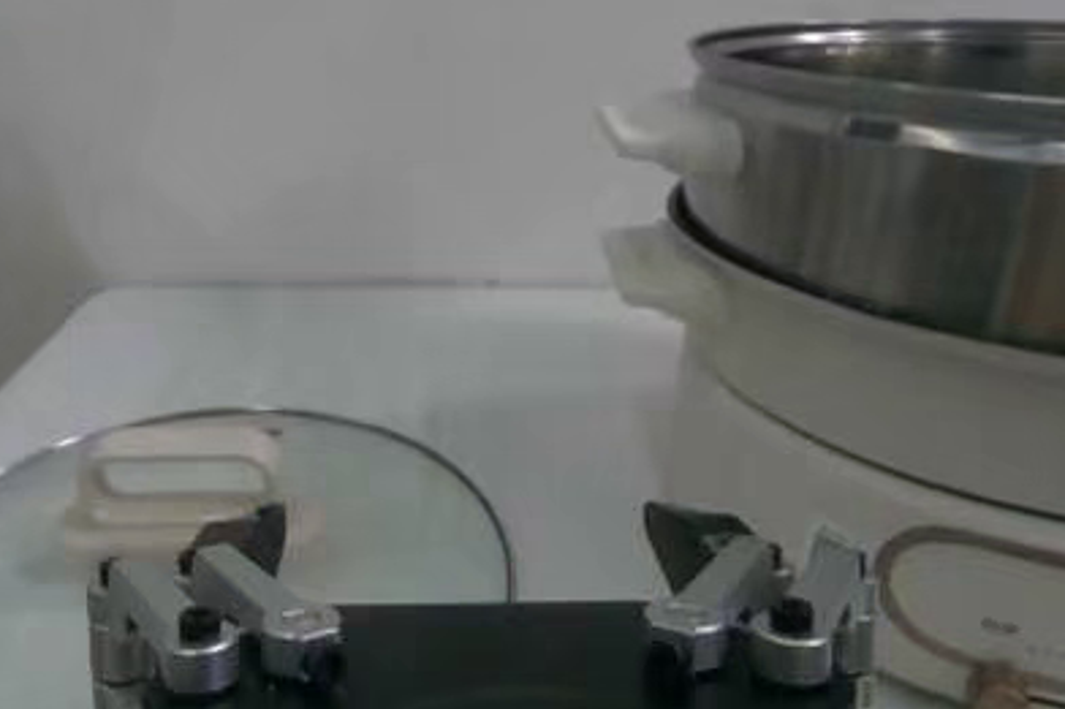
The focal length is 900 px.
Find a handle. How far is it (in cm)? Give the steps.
Pixel: (675, 134)
Endpoints: (604, 133), (740, 133)
Span in pixels = 740 - 604 = 136 px
Physical span ≈ 5.1 cm
Distance from the camera = focal length × physical span / span in pixels = 900 × 5.1 / 136 = 33.8 cm
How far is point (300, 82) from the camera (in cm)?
67.3
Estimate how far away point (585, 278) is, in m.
0.725
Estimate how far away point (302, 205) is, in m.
0.708
